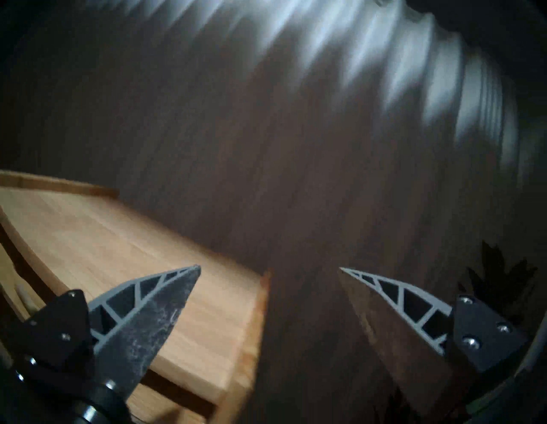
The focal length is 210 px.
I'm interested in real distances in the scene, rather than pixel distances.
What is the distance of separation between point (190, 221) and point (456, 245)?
1245 millimetres

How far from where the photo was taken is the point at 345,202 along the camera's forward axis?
0.89m

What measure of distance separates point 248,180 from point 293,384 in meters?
0.96

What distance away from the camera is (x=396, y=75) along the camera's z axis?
0.92m

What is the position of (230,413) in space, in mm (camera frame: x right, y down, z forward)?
(-28, 146, 123)

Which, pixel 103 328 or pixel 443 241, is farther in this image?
pixel 443 241

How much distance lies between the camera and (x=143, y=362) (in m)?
0.06

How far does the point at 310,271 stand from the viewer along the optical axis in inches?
34.74

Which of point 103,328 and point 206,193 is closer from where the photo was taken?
point 103,328

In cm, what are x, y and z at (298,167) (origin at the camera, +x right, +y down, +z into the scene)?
(12.3, -18.7, 91.0)

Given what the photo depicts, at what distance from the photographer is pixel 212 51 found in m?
0.93

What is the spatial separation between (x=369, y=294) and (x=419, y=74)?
4.238 feet

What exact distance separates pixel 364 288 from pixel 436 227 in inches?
41.63

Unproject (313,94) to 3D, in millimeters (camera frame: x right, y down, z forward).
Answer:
(201, -533, 923)

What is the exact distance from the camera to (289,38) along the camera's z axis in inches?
36.60

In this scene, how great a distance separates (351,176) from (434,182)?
1.333 feet

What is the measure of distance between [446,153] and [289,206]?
2.650 feet

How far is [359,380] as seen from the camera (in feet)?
2.75

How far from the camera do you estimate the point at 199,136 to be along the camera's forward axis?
924 millimetres

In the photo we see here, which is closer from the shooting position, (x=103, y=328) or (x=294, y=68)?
(x=103, y=328)

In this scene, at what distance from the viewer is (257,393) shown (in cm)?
85.6
